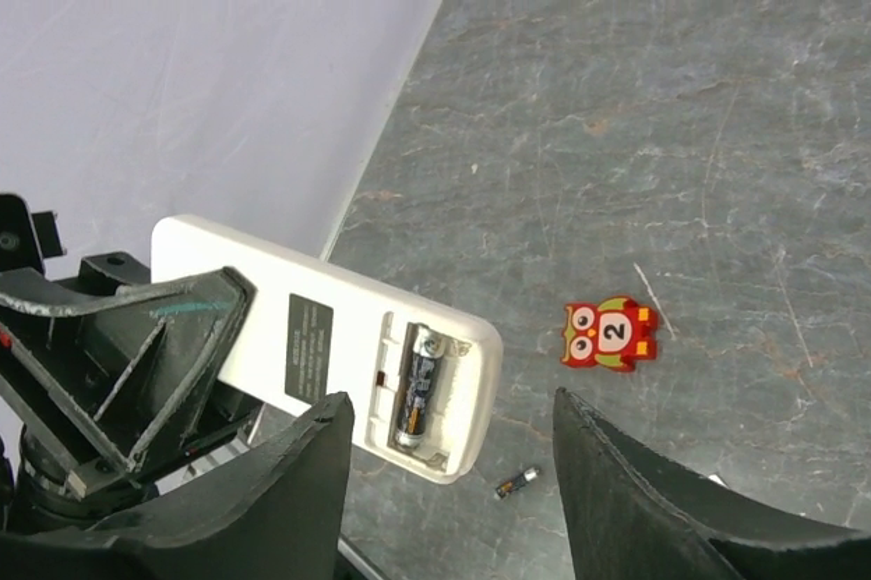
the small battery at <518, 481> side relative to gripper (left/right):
Right.
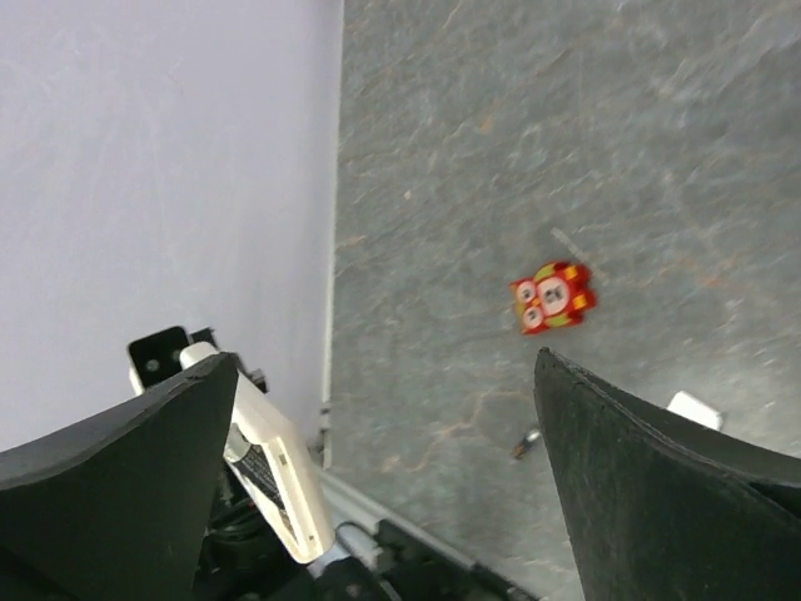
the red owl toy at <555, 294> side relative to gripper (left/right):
Right.
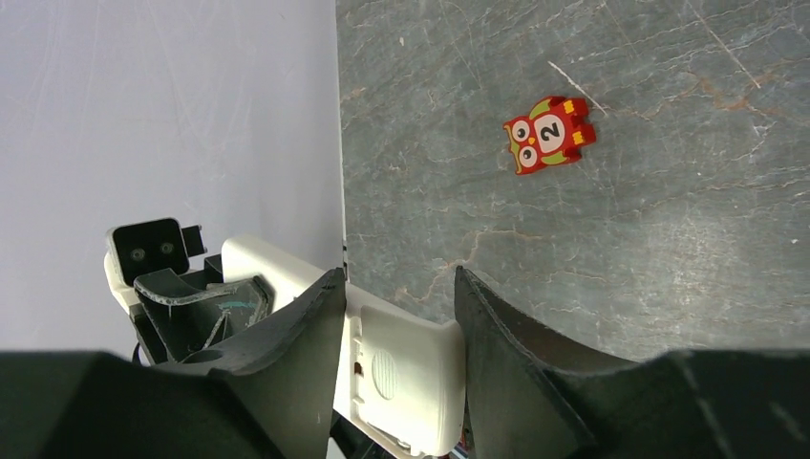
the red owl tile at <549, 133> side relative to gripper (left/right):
Right.
